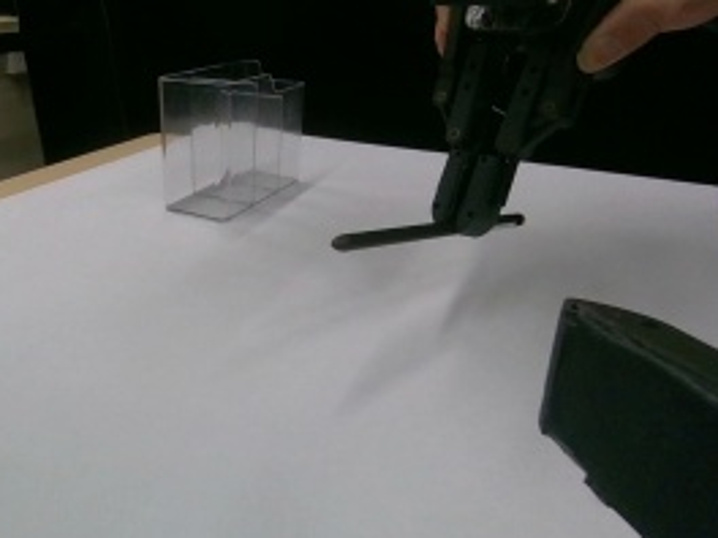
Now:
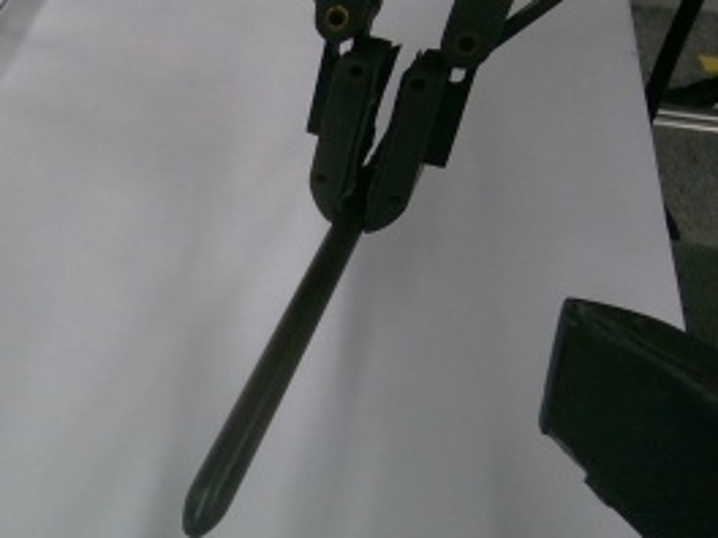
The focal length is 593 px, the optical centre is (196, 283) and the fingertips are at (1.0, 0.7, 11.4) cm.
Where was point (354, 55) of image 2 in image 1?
[459, 150]
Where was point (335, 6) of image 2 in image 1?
[454, 128]
